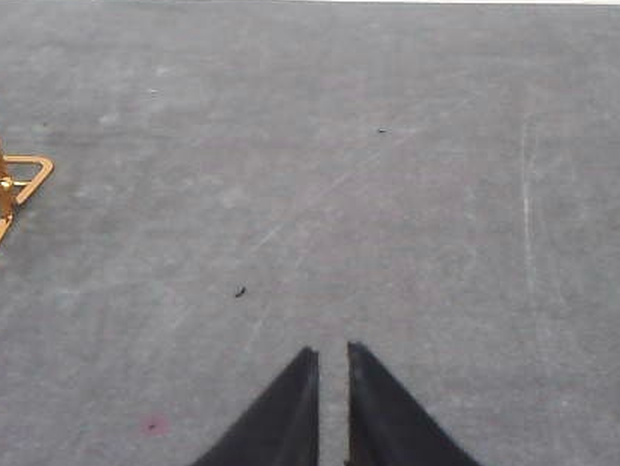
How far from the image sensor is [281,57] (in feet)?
1.814

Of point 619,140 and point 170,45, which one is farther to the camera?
point 170,45

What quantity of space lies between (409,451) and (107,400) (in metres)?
0.203

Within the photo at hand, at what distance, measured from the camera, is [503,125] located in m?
0.451

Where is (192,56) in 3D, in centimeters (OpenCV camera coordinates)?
(-9.5, -14.4, 55.3)

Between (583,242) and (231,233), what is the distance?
0.590 feet

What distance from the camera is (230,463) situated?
0.085 m

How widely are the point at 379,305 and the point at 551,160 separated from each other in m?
0.176

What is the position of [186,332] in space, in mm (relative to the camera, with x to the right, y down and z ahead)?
(-52, 43, 294)

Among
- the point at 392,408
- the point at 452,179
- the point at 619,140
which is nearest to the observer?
the point at 392,408

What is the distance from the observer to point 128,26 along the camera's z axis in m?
0.612

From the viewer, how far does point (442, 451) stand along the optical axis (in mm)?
87

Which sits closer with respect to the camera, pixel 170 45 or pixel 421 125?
pixel 421 125

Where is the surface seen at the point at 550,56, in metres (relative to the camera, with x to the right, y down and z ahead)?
(0.199, -0.146, 0.553)

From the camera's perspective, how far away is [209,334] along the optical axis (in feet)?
0.962

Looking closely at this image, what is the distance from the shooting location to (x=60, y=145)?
43.2 cm

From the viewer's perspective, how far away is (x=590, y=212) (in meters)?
0.365

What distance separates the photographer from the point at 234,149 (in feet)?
1.393

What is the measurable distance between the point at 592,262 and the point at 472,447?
132 mm

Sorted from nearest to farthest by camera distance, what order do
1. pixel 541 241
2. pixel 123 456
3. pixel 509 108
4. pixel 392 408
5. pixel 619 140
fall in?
pixel 392 408
pixel 123 456
pixel 541 241
pixel 619 140
pixel 509 108

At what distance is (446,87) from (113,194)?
0.843 feet

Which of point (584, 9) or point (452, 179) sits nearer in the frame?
point (452, 179)

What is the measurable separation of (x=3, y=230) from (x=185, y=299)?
11.0cm
